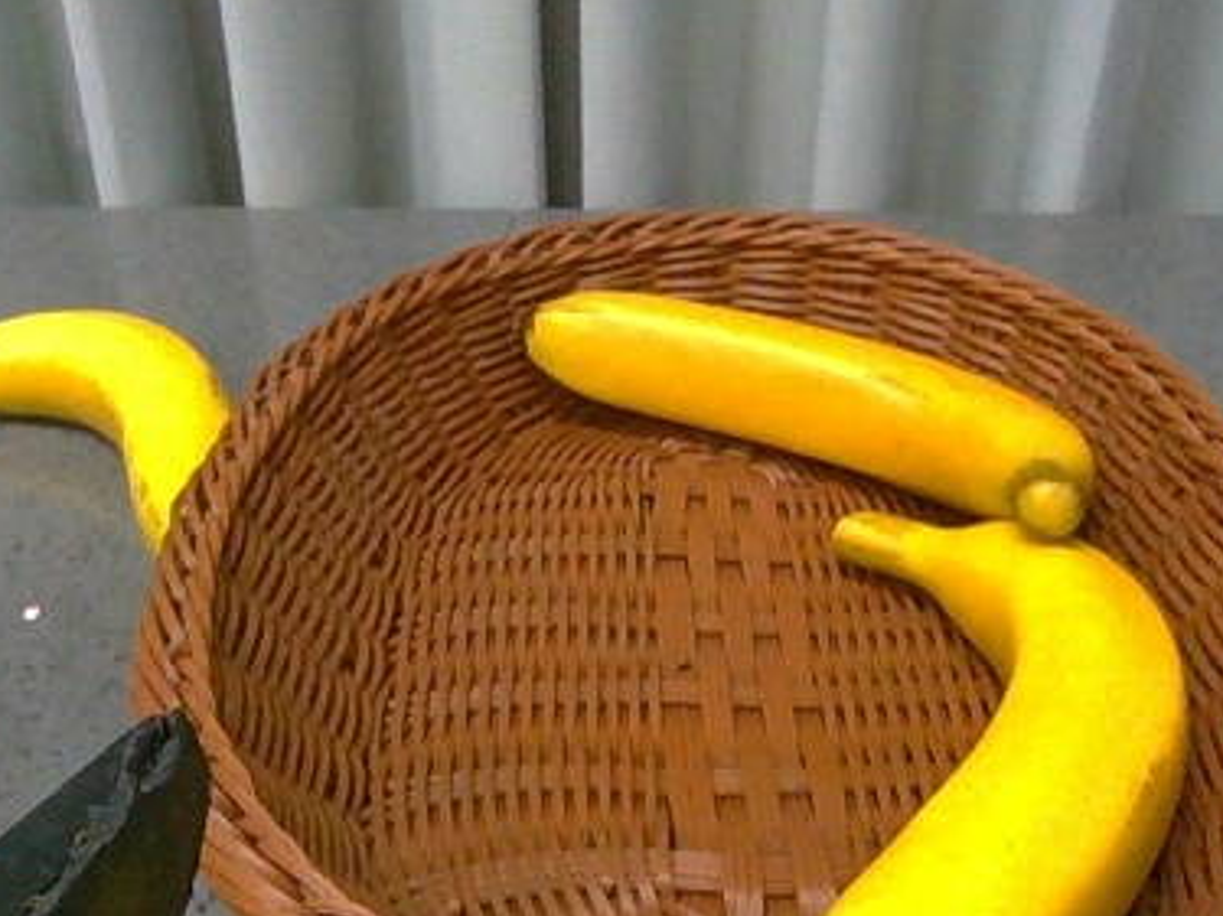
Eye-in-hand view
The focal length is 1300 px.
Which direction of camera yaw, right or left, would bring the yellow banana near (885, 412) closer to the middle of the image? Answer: right
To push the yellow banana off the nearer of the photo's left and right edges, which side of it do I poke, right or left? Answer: left
